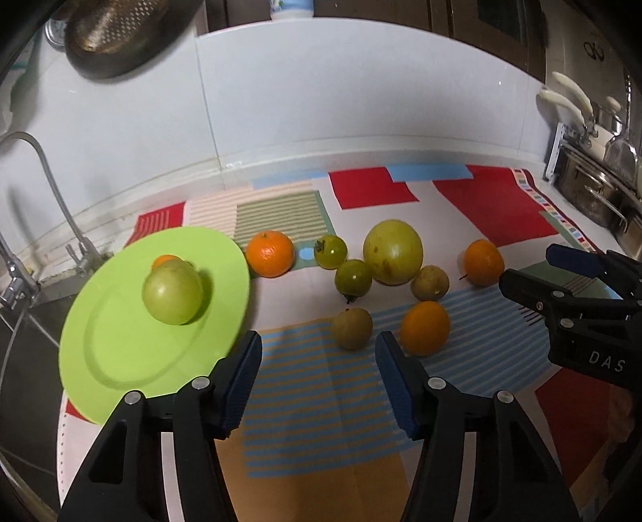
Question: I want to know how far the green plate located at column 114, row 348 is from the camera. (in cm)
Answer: about 15 cm

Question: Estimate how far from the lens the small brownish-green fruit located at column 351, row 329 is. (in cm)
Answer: about 15 cm

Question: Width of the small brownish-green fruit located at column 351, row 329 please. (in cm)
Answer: about 3 cm

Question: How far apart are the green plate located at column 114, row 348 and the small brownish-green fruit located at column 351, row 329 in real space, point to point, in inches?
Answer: about 8 in

